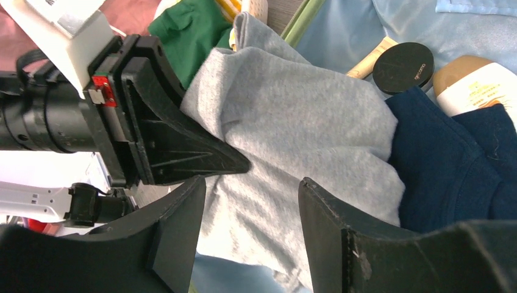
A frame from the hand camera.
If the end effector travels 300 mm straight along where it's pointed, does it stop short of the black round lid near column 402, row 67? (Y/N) N
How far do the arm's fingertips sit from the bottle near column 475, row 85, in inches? 10 in
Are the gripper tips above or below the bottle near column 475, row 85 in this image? below
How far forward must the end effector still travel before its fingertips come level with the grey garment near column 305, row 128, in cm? 7 cm
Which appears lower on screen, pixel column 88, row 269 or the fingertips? pixel column 88, row 269
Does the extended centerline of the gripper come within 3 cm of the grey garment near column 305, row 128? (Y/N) N
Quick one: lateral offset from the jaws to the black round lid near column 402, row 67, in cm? 17 cm right
